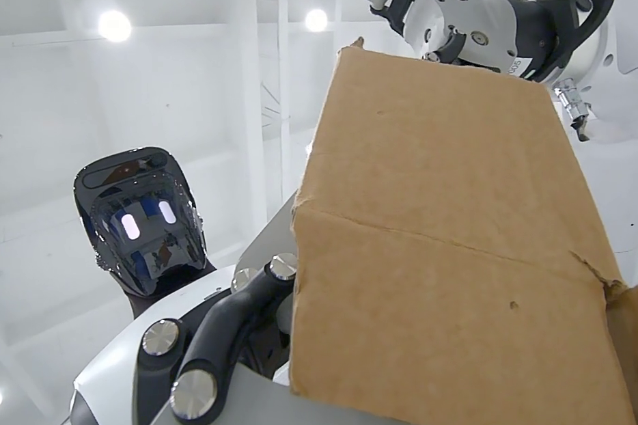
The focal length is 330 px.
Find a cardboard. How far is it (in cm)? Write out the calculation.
Location: (450, 234)
Endpoints: (293, 222), (615, 277)
Size in pixels = sqrt((615 - 293)^2 + (277 - 222)^2) = 327 px
Actual size: about 7.0 cm
Depth = focal length * actual size / size in pixels = 330 * 7.0 / 327 = 7.1 cm
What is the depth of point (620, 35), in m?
0.201
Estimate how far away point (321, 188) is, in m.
0.074
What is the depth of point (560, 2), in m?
0.195
